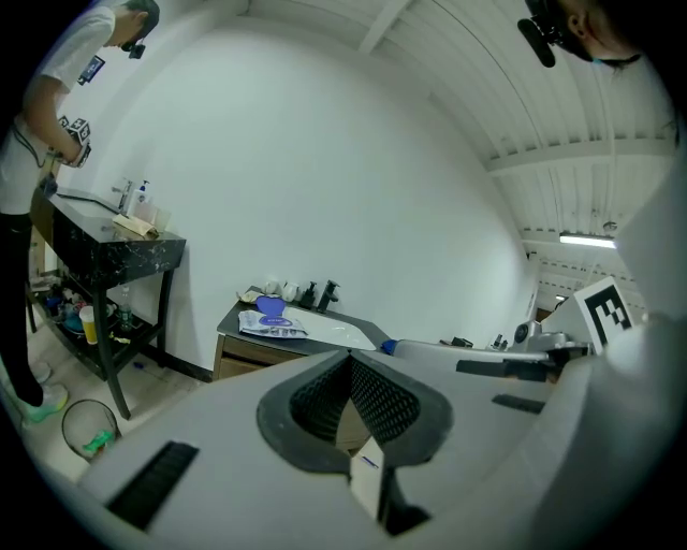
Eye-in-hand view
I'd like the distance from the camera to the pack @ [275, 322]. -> 46.7 cm
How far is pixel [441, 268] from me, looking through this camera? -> 121.5 cm
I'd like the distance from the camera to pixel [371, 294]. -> 104.0 cm
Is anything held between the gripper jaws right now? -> No object is clearly gripped between the jaws.
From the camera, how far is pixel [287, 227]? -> 80.9 cm
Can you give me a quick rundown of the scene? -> It's a white-walled room with a beamed ceiling, seen through a fisheye lens from just behind a gripper. A low vanity with a sink, black faucet and a blue and white packet sits ahead, and a dark marbled washstand with a lower shelf is to the left. One person stands at that washstand, and part of another person's head shows at the top right.
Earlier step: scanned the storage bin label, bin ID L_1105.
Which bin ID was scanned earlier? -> L_1105
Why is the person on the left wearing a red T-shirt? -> It's white, not red.
